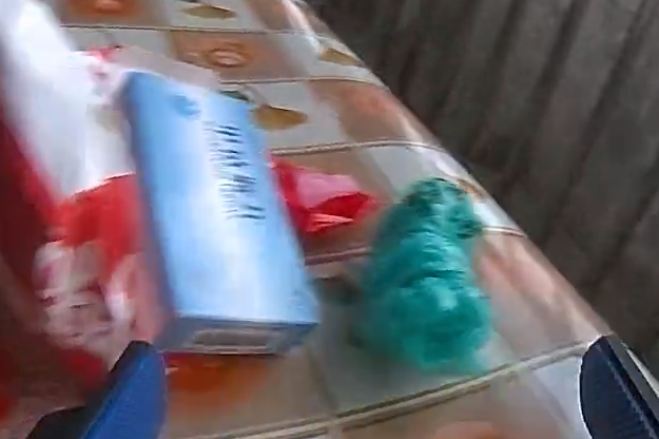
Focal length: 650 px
Direction check: does moving the teal wad to the blue box at pixel (220, 220) mean going left or right in the image?
(A) right (B) left
=> (B)
Compared to the red pack, does the teal wad lie to the left or the right in this wrist-camera image?
(A) left (B) right
=> (B)
In this wrist-camera image, is the red pack closer to the camera than the teal wad or farther from it?
(A) farther (B) closer
=> (B)
